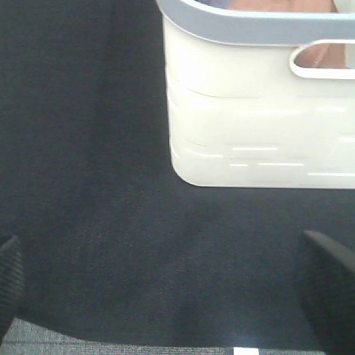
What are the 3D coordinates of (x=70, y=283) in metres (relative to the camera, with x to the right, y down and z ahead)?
(-0.076, 0.076, 0.264)

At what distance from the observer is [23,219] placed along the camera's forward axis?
288 mm

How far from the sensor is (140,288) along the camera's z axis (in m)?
0.266

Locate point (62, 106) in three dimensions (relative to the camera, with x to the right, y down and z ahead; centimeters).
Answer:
(-11.1, -6.9, 35.0)

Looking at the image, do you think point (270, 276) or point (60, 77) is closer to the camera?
point (270, 276)

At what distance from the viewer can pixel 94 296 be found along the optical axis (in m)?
0.260

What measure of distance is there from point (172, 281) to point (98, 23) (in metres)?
0.306

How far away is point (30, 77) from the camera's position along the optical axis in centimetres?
36.7

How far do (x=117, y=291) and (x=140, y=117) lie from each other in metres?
0.163

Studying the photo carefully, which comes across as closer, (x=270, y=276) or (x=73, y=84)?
(x=270, y=276)

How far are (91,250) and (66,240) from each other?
22 millimetres

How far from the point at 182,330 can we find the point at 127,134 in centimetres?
17.2

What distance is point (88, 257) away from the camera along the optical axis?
0.902 feet

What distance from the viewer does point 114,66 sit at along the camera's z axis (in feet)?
1.260

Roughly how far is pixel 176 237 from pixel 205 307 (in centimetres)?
5.5

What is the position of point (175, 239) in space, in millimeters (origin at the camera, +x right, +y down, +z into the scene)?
(-2, 47, 287)

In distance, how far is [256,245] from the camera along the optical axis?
0.948 feet

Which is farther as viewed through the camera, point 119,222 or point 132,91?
point 132,91

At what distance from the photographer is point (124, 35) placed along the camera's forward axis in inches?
16.19

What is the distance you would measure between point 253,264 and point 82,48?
0.283m

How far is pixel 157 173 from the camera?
31.7 centimetres
